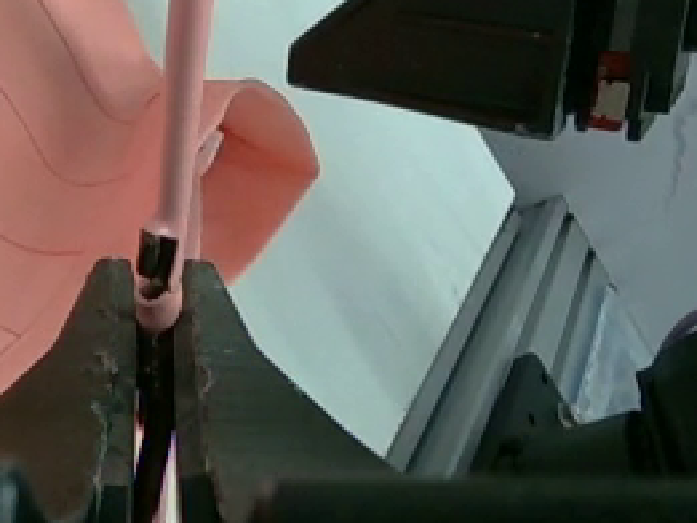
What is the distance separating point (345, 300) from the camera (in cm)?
45.1

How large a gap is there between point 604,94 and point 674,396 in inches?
7.87

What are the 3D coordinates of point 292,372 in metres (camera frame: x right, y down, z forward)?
(-0.022, 0.041, 0.395)

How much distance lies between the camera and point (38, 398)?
9.3cm

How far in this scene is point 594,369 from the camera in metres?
0.655

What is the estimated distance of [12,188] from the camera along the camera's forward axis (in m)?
0.287

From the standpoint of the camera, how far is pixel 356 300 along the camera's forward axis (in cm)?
46.1

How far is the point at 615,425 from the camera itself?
46.6 centimetres

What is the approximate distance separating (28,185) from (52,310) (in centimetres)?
4.4

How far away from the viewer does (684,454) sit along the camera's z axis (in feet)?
1.372

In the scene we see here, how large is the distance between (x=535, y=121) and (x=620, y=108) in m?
0.020

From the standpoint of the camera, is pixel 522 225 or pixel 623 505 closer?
pixel 623 505

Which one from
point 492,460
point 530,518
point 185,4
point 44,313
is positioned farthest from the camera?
point 492,460

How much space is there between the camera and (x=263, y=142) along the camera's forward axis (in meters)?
0.325

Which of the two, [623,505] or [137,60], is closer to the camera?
[623,505]

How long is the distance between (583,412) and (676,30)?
37.8cm

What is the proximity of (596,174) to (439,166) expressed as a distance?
0.582 feet

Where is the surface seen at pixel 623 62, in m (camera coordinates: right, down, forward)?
(0.065, -0.049, 0.263)

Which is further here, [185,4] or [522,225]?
[522,225]

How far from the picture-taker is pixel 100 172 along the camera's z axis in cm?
32.4

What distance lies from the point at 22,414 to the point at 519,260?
0.573 meters

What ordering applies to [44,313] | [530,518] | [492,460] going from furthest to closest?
[492,460], [44,313], [530,518]

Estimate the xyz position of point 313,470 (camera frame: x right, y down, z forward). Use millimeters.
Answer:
(-3, 15, 79)
